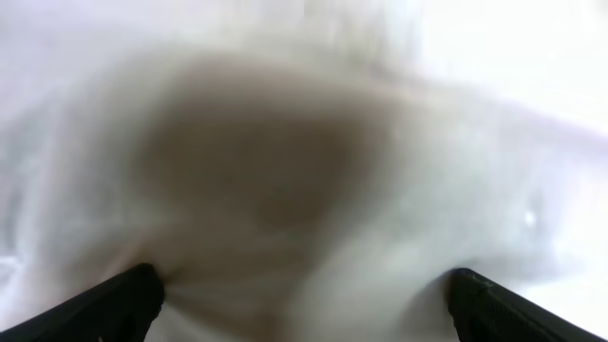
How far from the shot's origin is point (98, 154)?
0.098 meters

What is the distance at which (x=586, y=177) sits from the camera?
0.097 metres

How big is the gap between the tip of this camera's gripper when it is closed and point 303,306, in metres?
0.010

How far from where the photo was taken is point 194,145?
98mm

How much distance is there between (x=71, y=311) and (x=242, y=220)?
47mm

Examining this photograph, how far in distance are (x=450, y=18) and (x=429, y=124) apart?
0.112ft

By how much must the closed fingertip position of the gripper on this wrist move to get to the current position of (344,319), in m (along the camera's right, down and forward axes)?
(0.014, 0.014, 0.004)

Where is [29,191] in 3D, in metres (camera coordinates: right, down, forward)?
(-0.089, 0.006, 0.099)

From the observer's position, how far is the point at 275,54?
9.8 cm

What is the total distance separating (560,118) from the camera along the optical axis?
0.318 ft

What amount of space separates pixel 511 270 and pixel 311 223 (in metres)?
0.067

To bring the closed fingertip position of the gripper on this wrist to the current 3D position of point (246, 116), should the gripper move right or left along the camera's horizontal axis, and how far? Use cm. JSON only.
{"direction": "left", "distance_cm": 1.8}

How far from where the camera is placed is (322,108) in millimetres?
97

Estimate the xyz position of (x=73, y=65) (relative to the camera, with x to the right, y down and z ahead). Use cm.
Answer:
(-7.5, -3.5, 9.9)

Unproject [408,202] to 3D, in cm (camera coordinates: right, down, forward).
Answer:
(3.3, 1.0, 9.8)

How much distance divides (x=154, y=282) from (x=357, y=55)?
9.5cm

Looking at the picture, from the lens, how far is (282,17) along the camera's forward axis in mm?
97

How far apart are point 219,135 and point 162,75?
0.088 feet

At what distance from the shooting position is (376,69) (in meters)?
0.097

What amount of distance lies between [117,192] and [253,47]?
6.4cm

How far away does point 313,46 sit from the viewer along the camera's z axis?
0.097m
